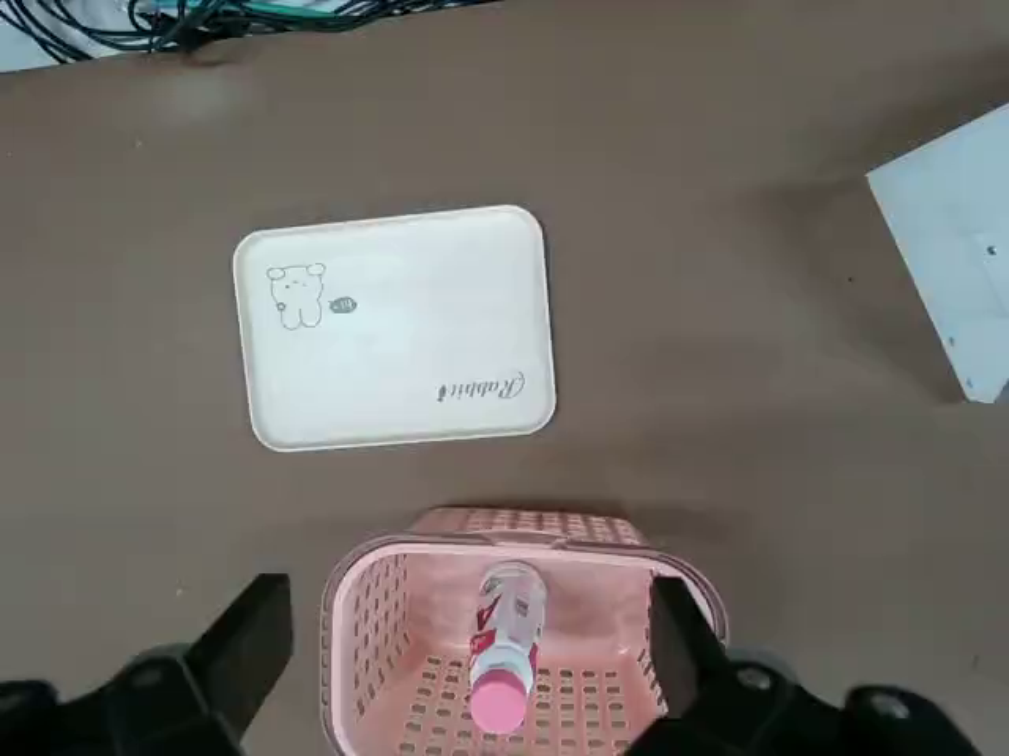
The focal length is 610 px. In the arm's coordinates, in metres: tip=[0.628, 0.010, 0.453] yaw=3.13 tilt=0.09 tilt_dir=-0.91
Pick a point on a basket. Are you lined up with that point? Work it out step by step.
Basket: pixel (379, 660)
Where the gripper would land: (531, 411)
Offset right in the picture: about -0.133 m
Offset up in the picture: about -0.215 m
Picture right, in the arm's axes = (cos(yaw), sin(yaw)) = (cos(3.13), sin(3.13)) = (-1.000, 0.012)
Picture up, in the arm's axes = (-sin(yaw), cos(yaw)) = (-0.012, -1.000)
Move = offset right * picture right + offset up * picture up = -0.133 * (-1.000, 0.012) + (-0.215) * (-0.012, -1.000) = (0.136, 0.213) m
New position = tip + move = (0.628, 0.010) + (0.136, 0.213) = (0.764, 0.223) m
Distance to move = sqrt(0.136^2 + 0.213^2) = 0.253 m
Lined up (within 0.02 m)? 0.253 >= 0.02, so no
